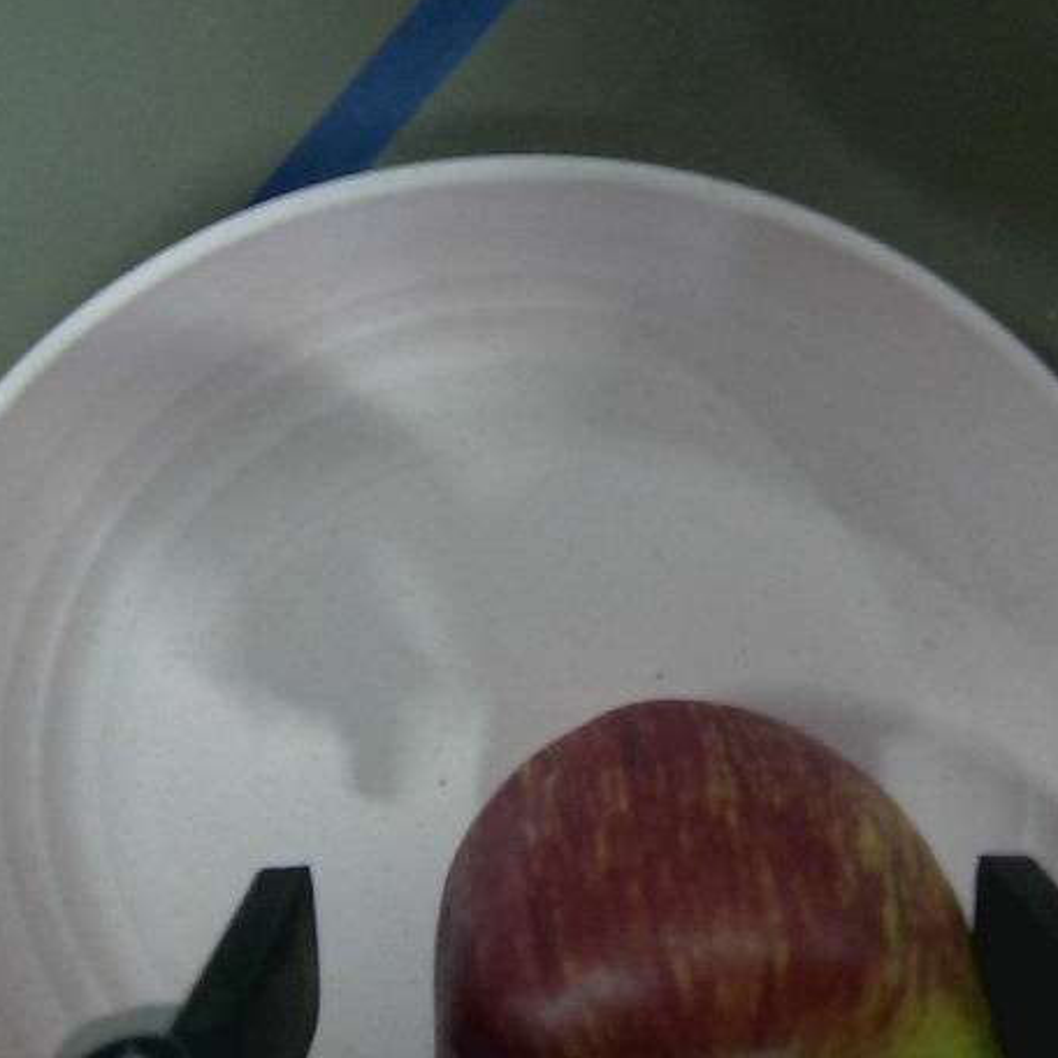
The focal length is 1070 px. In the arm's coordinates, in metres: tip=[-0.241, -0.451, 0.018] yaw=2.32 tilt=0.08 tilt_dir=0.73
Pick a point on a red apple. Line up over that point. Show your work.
Red apple: pixel (708, 896)
Where the gripper would land: (626, 833)
Gap right in the image ≈ 0.006 m
Gap up in the image ≈ 0.019 m (as if seen from straight overhead; perspective puts the point's pixel below the landing spot)
Image right, in the arm's axes = (cos(yaw), sin(yaw)) = (cos(2.32), sin(2.32)) = (-0.681, 0.732)
Image up, in the arm's axes = (-sin(yaw), cos(yaw)) = (-0.732, -0.681)
Move = gap right × image right + gap up × image up = 0.006 × (-0.681, 0.732) + 0.019 × (-0.732, -0.681) = (-0.018, -0.009) m
Goal = tip + move = (-0.241, -0.451) + (-0.018, -0.009) = (-0.259, -0.460) m
Distance to move = √((-0.018)² + (-0.009)²) = 0.02012 m
Lined up to begin with (within 0.02 m)? 0.02012 ≥ 0.02, so no
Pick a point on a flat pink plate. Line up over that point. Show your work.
Flat pink plate: pixel (499, 453)
Where the gripper would land: (626, 833)
Gap right in the image ≈ -0.019 m
Gap up in the image ≈ 0.063 m
Image right, in the arm's axes = (cos(yaw), sin(yaw)) = (cos(2.32), sin(2.32)) = (-0.681, 0.732)
Image up, in the arm's axes = (-sin(yaw), cos(yaw)) = (-0.732, -0.681)
Move = gap right × image right + gap up × image up = -0.019 × (-0.681, 0.732) + 0.063 × (-0.732, -0.681) = (-0.033, -0.057) m
Goal = tip + move = (-0.241, -0.451) + (-0.033, -0.057) = (-0.274, -0.508) m
Distance to move = √((-0.033)² + (-0.057)²) = 0.066 m
Lined up to begin with (within 0.02 m)? 0.066 ≥ 0.02, so no
